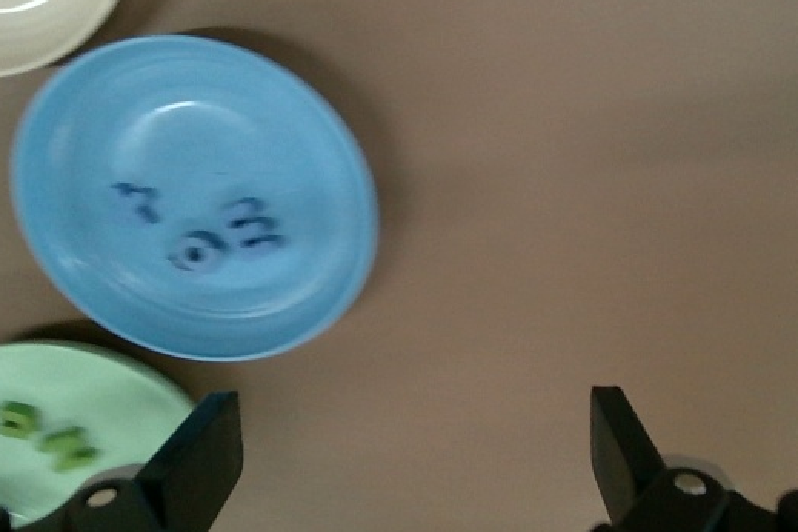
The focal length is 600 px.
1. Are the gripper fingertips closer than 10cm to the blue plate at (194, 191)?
No
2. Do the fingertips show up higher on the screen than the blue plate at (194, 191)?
No
